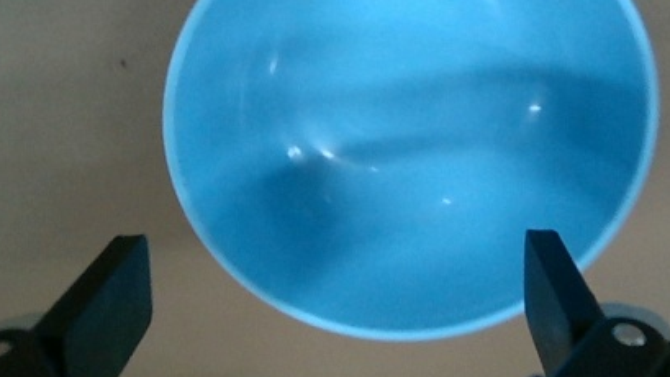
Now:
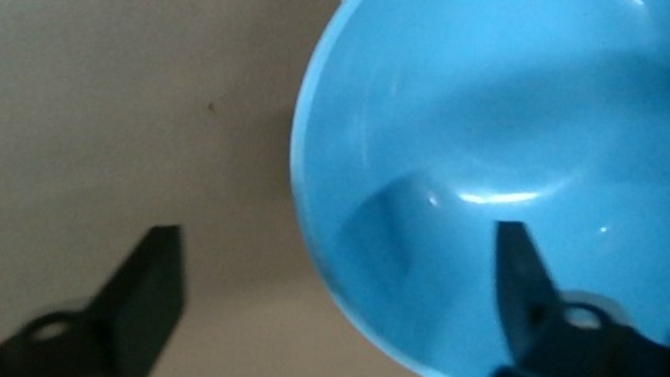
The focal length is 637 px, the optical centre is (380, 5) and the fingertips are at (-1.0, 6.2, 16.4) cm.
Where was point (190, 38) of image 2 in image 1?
[107, 0]
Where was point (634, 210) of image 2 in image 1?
[477, 186]
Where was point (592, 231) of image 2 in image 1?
[436, 202]
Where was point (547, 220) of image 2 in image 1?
[400, 189]
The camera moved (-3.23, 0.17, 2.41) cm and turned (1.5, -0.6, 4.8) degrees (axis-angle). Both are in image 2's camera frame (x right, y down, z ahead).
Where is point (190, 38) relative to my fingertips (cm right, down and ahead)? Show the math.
In image 1: (107, 0)
Lens distortion: small
Corrected for the turn = (107, 0) rotated by (-1.5, 0.6, -4.8) degrees = (116, 39)
Shift in x = 116 − 190 = -74 px
Pixels from centre = 116 − 380 = -264 px
Depth = (focal length × move right − pixels from centre × move ahead) ÷ shift = (637 × (-3.23) − (-264) × 2.41) ÷ (-74) = (-2057.51 − (-636.24)) ÷ (-74) = -1421.27 ÷ (-74) = 19.2 cm
Right of the camera = (x − centre x) × depth ÷ focal length = (190 − 380) × 19.2 ÷ 637 = -5.7 cm
Down from the camera = (y − centre y) × depth ÷ focal length = (38 − 5) × 19.2 ÷ 637 = 1.0 cm
Offset = (right, down, depth) − fingertips = (-5.7, 1.0, 19.2) − (-1.0, 6.2, 16.4) = (-4.7, -5.2, 2.8) cm
Would the fingertips close on that exact spot? no
